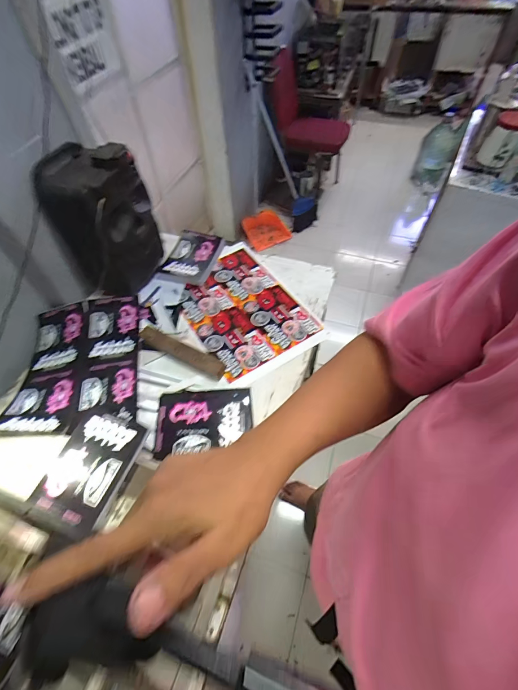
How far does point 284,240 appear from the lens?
2378 millimetres

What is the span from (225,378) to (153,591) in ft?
2.15

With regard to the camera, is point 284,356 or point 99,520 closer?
point 99,520

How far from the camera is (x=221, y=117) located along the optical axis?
1711 mm

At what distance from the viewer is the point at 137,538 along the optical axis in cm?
21.2

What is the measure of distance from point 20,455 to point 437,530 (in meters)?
0.81

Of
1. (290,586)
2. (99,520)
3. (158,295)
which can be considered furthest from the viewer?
(290,586)

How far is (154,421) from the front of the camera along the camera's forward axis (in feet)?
2.52

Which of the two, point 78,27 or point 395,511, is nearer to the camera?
point 395,511

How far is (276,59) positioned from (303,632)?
2.90 metres

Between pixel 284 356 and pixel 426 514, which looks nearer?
pixel 426 514

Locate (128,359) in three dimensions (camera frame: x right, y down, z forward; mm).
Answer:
(-337, 39, 854)

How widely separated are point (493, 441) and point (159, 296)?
3.092 feet

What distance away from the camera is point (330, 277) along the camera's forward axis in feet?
3.43

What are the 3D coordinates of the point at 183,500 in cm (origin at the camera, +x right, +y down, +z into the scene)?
(-5.2, 10.6, 22.6)

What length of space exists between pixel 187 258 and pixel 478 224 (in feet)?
3.75

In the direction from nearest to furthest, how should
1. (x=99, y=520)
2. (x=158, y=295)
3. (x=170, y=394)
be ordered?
(x=99, y=520) < (x=170, y=394) < (x=158, y=295)

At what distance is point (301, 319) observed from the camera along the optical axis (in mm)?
939

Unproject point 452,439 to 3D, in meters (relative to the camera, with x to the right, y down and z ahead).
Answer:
(0.137, 0.067, 0.233)

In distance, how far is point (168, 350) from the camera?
0.88 m

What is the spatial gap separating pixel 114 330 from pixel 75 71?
0.82 metres

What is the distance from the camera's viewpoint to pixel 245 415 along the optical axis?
75.9 centimetres

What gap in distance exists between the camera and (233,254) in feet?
3.69
